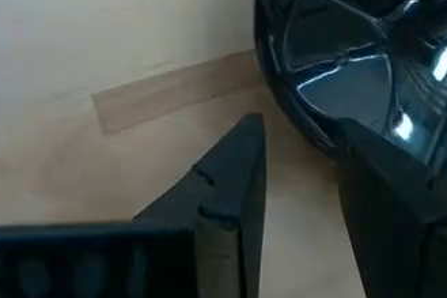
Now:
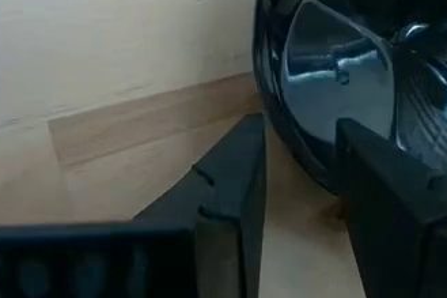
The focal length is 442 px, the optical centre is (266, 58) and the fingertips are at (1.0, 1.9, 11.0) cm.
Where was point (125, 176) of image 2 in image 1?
[161, 139]
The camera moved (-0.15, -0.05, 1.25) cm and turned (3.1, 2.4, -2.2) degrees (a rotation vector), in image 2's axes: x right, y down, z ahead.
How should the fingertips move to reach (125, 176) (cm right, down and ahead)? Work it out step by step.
Same point in image 1: (161, 139)
Lens distortion: small
Corrected for the turn = (161, 139) rotated by (-3.1, -2.4, 2.2) degrees = (136, 160)
Shift in y = 160 - 176 = -16 px
Pixels from centre = 160 - 58 = 102 px
Depth = (focal length * move down - pixels from centre * move ahead) / shift = (442 * (-0.05) - 102 * 1.25) / (-16) = (-22.1 - 127.5) / (-16) = -149.6 / (-16) = 9.3 cm
Right of the camera = (x - centre x) * depth / focal length = (125 - 266) * 9.3 / 442 = -3.0 cm
Down from the camera = (y - centre y) * depth / focal length = (176 - 58) * 9.3 / 442 = 2.5 cm
Offset = (right, down, depth) - fingertips = (-3.0, 2.5, 9.3) - (1.0, 1.9, 11.0) = (-4.0, 0.6, -1.7) cm
Between the fingers? maybe
